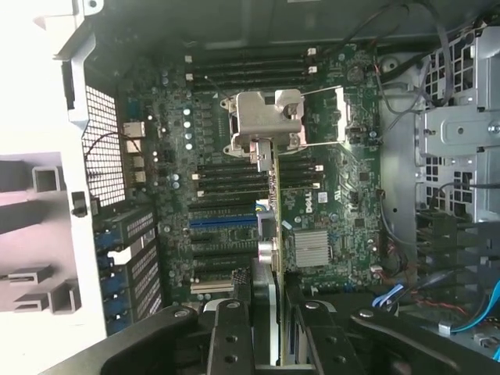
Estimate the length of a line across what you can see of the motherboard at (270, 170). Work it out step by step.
True size ≈ 30.1 cm
Edges: (133, 182), (378, 162)
Size in the image = √((378 − 133)² + (182 − 162)²) = 246 px
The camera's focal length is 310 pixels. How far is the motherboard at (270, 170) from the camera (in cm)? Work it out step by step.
Distance from the camera = focal length × true size / size in the image = 310 × 30.1 / 246 = 37.9 cm
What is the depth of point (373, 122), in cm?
37.8
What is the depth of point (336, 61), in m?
0.370
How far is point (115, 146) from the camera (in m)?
0.327
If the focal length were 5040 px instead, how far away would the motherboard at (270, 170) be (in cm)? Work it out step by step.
Distance from the camera = focal length × true size / size in the image = 5040 × 30.1 / 246 = 616.7 cm
